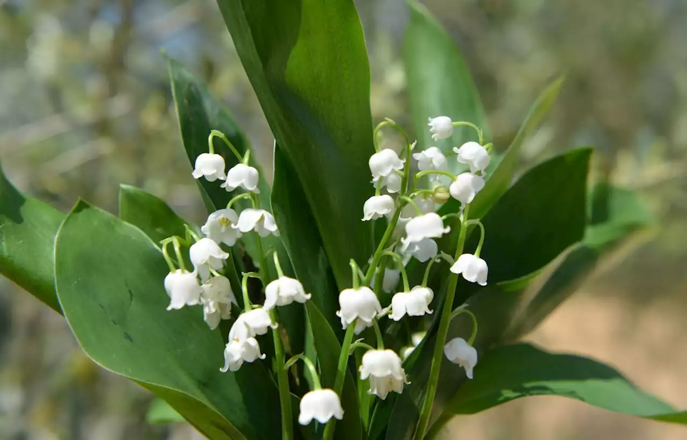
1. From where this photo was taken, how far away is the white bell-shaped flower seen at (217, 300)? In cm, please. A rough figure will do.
16 cm.
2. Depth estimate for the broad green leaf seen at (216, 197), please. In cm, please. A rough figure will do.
18 cm.
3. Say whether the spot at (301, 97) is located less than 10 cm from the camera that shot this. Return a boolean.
False
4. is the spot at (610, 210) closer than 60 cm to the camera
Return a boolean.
True
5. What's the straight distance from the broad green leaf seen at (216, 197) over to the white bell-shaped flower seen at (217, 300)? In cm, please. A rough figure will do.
3 cm.
